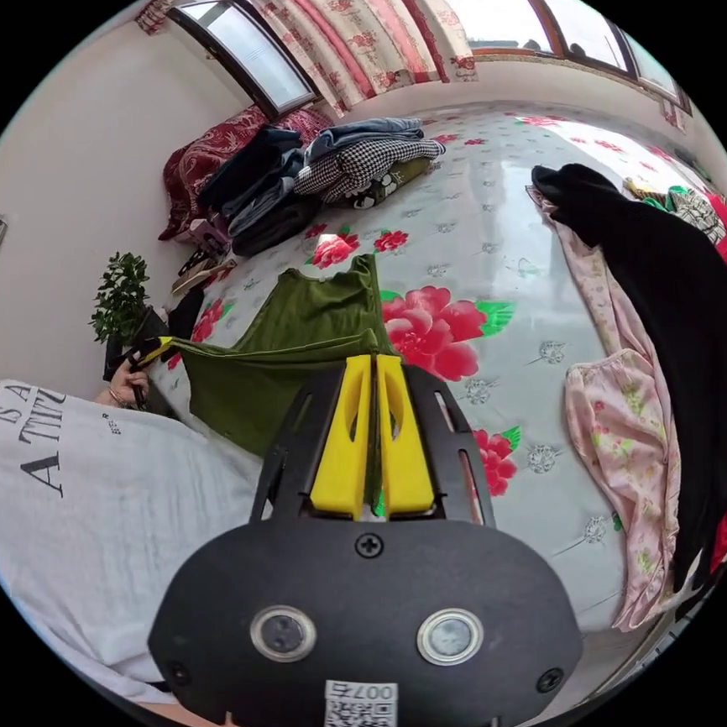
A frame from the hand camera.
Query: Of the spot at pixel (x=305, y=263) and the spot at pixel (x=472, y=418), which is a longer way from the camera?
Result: spot at pixel (x=305, y=263)
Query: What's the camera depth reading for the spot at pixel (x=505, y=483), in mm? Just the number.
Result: 215
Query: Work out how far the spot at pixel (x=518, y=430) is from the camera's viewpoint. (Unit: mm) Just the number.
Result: 233
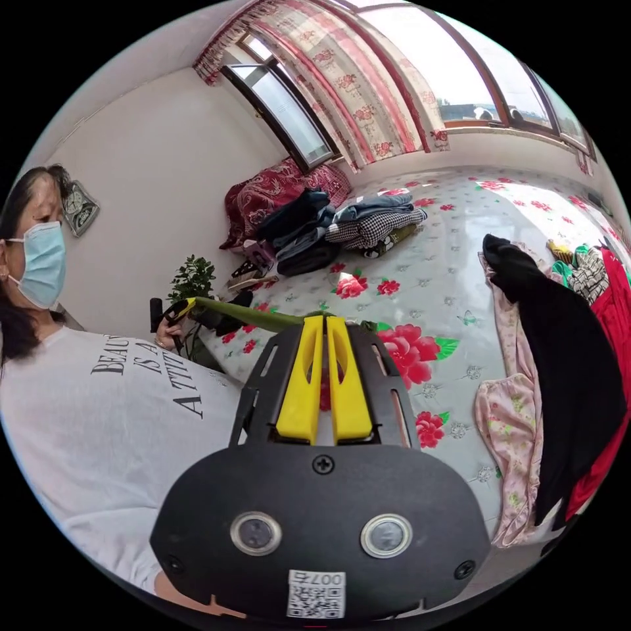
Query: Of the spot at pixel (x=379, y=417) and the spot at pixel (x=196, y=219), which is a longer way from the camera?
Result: spot at pixel (x=196, y=219)
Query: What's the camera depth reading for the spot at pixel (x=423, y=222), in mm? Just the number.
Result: 738
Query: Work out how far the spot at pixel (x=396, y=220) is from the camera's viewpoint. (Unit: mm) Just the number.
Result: 628
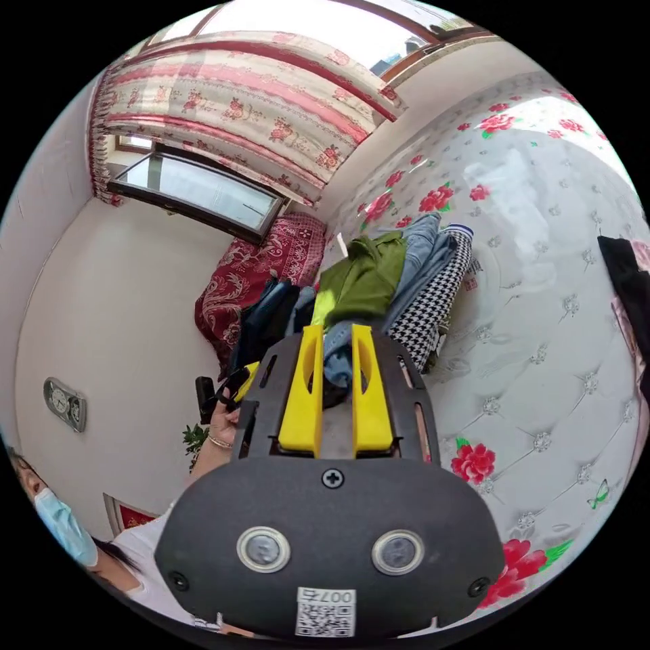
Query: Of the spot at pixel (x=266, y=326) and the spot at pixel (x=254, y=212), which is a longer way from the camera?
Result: spot at pixel (x=254, y=212)
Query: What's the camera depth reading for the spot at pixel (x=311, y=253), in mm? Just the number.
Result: 1236
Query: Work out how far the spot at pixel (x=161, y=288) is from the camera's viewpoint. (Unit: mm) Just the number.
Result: 1105
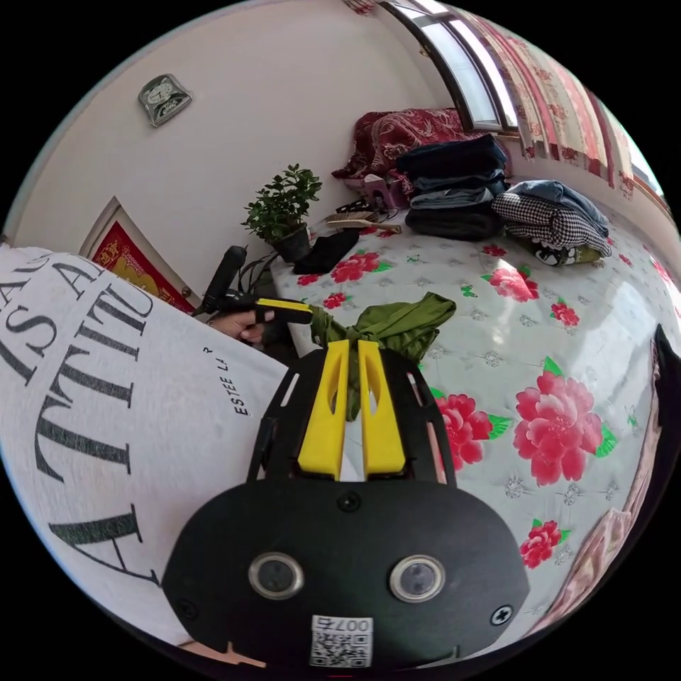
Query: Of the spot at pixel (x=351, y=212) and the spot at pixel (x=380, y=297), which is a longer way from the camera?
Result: spot at pixel (x=351, y=212)
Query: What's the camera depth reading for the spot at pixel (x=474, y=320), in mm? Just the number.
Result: 380
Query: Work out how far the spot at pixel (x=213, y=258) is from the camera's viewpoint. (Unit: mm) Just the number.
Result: 1135
